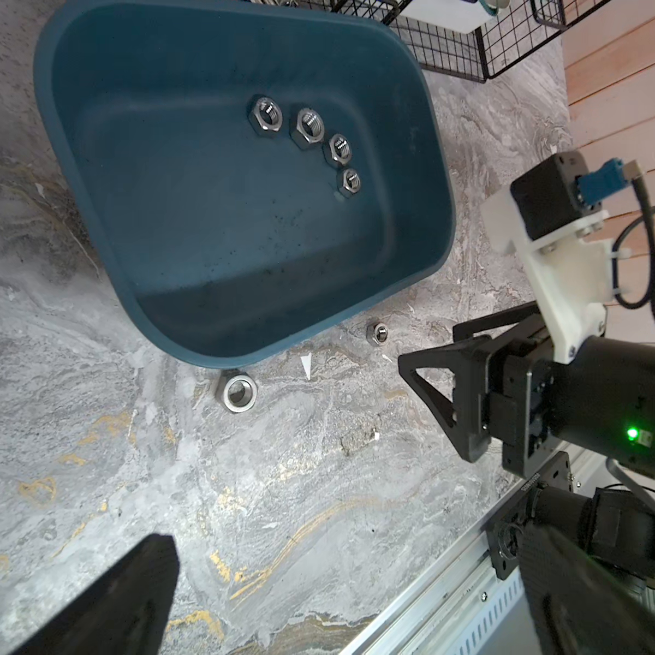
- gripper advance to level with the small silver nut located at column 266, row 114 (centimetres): 23.1
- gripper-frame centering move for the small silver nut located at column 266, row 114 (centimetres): 5.8 left and 10.1 up
